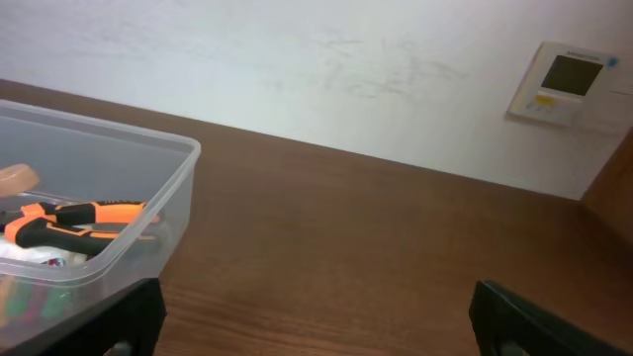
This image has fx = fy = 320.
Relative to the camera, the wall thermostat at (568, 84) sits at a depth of 21.1 inches.
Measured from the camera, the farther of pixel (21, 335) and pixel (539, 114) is pixel (539, 114).
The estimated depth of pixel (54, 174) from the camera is 13.4 inches.
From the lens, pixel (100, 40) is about 22.1 inches away.
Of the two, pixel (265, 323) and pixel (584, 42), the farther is pixel (584, 42).
